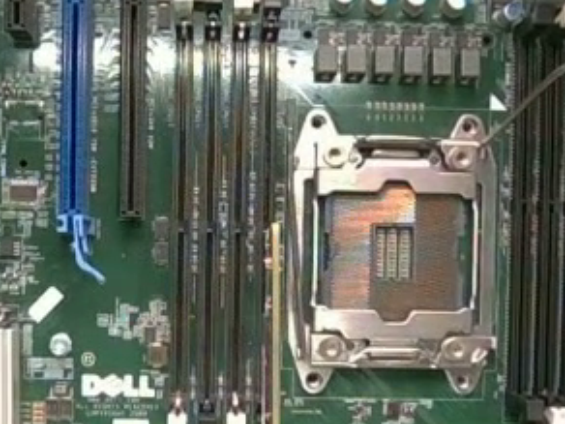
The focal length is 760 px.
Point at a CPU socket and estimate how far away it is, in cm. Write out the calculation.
Pixel: (391, 241)
Opposite edges: (390, 366), (395, 136)
Span in the image = √((395 - 390)² + (366 - 136)²) = 230 px
True span ≈ 8.4 cm
Distance from the camera = focal length × true span / span in the image = 760 × 8.4 / 230 = 27.8 cm
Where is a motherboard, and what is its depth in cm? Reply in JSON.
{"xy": [233, 254], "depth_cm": 27.8}
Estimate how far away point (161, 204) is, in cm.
28.0
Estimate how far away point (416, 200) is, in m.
0.28
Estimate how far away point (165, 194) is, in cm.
27.9
